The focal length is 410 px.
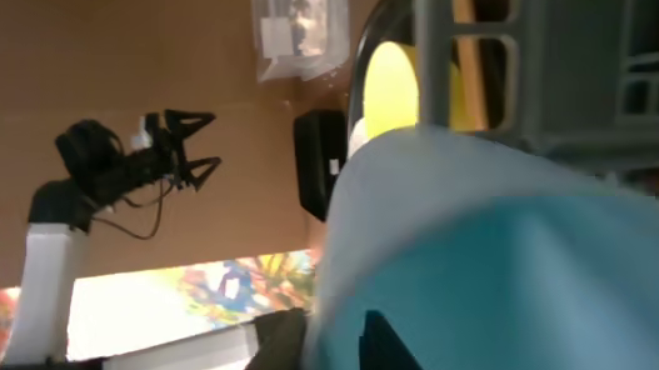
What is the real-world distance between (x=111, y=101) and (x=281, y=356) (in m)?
1.058

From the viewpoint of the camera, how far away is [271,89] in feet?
3.458

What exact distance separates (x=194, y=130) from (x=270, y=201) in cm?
47.3

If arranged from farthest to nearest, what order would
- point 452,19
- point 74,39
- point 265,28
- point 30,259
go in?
1. point 74,39
2. point 265,28
3. point 30,259
4. point 452,19

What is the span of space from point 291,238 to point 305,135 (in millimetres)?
435

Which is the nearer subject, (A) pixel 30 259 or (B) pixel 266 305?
(A) pixel 30 259

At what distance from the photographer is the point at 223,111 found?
1.033 m

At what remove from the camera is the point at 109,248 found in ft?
3.307

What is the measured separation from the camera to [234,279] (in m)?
2.627

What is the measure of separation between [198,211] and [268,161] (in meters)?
0.221

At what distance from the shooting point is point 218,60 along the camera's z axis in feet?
3.324

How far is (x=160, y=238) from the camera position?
1.039 metres

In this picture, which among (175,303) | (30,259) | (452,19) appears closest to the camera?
(452,19)

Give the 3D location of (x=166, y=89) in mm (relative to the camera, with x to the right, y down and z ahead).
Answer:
(-400, -235, 993)

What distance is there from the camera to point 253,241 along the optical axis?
3.614ft

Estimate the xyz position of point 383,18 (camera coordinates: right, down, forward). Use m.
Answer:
(0.054, -0.168, 0.405)

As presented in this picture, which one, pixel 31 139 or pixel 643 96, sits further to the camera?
pixel 31 139

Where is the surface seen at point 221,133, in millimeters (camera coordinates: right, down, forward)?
(-275, -133, 1038)

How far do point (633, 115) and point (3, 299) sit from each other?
2.938 meters

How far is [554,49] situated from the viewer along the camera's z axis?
15.5 centimetres

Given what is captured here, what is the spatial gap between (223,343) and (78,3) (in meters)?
0.849

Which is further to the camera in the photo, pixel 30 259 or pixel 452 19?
pixel 30 259

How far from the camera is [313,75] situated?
29.53 inches
